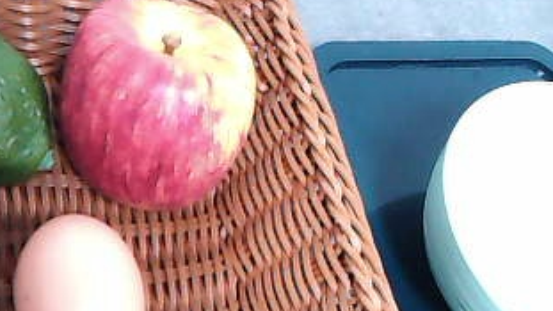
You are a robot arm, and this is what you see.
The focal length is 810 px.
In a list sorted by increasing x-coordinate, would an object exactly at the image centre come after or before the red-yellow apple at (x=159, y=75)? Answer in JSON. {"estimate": "after"}
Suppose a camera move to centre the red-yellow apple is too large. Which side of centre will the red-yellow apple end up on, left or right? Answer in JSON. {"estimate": "right"}
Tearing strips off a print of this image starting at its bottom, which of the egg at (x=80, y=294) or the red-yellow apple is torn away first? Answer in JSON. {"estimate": "the egg"}
